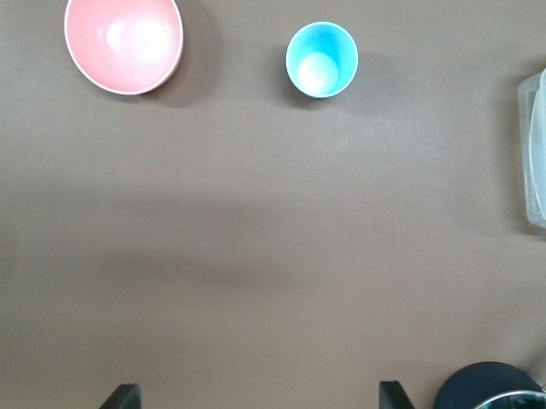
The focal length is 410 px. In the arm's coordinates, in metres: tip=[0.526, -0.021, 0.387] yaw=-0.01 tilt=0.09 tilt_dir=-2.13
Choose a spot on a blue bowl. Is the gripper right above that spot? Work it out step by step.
Blue bowl: at (322, 54)
Where the gripper would land: (290, 229)
Gap right in the image ≈ 0.041 m
Gap up in the image ≈ 0.218 m
Image right, in the arm's axes = (cos(yaw), sin(yaw)) = (cos(-0.01), sin(-0.01)) = (1.000, -0.010)
Image up, in the arm's axes = (-sin(yaw), cos(yaw)) = (0.010, 1.000)
Move = gap right · image right + gap up · image up = 0.041 · (1.000, -0.010) + 0.218 · (0.010, 1.000) = (0.043, 0.218) m
Goal = tip + move = (0.526, -0.021) + (0.043, 0.218) = (0.569, 0.197) m
Distance to move = √(0.043² + 0.218²) = 0.222 m
Lined up (within 0.02 m)? 0.222 ≥ 0.02, so no
